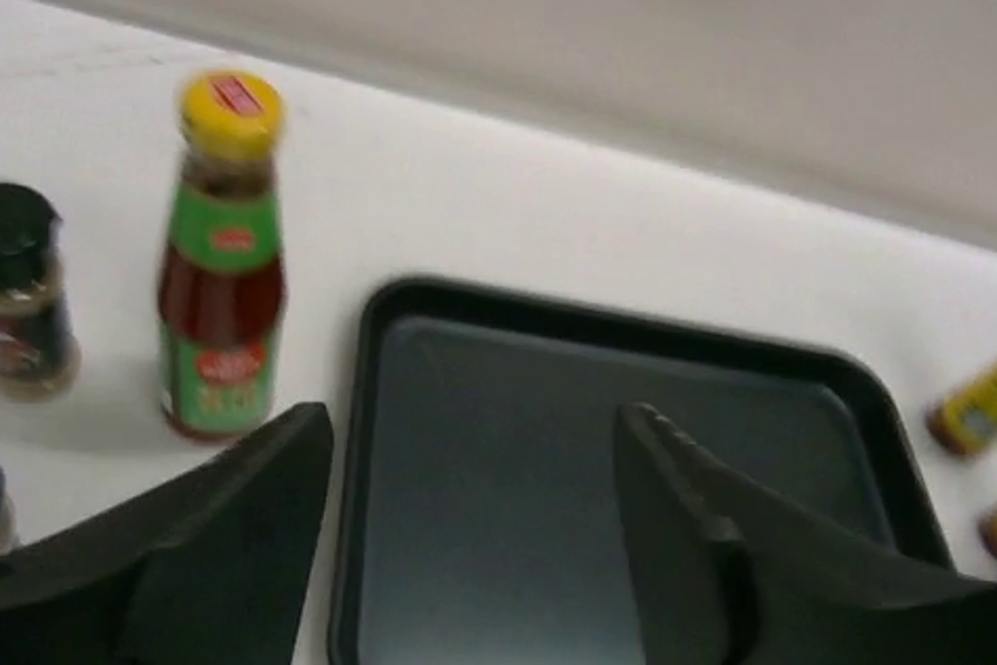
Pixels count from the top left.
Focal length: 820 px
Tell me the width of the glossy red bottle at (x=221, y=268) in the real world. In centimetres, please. 4.2cm.
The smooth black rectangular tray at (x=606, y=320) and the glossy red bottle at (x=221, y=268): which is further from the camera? The smooth black rectangular tray.
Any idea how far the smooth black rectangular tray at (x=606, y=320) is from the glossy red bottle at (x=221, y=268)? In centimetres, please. 25.7cm.
